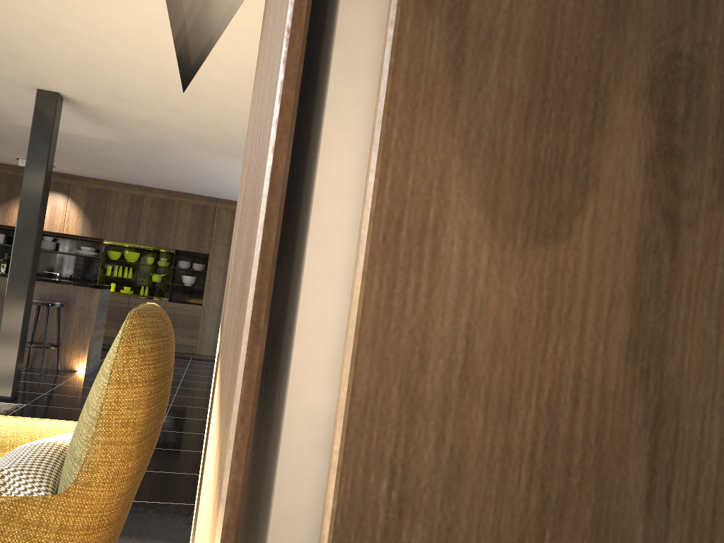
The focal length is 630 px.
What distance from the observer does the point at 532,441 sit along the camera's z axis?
1.32 feet

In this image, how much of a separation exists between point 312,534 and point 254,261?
6.9 inches

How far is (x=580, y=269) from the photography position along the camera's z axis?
1.36ft

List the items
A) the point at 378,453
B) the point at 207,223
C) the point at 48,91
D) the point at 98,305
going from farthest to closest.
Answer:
the point at 207,223, the point at 98,305, the point at 48,91, the point at 378,453

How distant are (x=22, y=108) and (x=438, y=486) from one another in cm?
699

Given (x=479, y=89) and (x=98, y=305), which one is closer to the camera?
(x=479, y=89)

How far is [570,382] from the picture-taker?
41 cm

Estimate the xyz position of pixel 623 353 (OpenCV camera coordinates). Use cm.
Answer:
(18, 5, 42)

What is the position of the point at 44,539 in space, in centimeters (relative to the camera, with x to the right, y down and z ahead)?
(-68, 55, 134)

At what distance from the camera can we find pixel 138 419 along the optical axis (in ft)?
4.79

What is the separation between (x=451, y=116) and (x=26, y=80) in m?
5.85

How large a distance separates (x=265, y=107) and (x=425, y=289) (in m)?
0.28

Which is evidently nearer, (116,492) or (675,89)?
(675,89)

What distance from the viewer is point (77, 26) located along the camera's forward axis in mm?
3959

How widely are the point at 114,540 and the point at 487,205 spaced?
5.05 ft

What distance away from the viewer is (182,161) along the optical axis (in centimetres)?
783

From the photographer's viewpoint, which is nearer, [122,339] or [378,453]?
[378,453]

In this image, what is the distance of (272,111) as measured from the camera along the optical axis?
1.35ft

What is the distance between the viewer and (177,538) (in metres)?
2.89

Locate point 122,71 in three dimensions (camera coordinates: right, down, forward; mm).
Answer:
(-1800, -1567, 4715)

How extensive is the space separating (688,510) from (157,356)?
1.32m

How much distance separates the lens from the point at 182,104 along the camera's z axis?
17.6ft

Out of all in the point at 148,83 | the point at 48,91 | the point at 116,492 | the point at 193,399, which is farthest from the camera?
the point at 193,399
